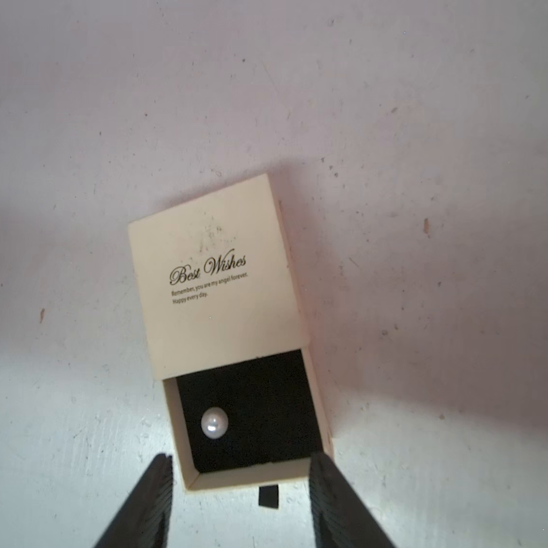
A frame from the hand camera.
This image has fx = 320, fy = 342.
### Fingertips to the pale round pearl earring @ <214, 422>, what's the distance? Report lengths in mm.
roughly 69 mm

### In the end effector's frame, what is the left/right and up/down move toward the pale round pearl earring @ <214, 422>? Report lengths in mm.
Shift 14 mm left and 40 mm down.

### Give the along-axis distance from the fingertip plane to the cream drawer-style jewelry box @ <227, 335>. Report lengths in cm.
6.9 cm along the approach axis.

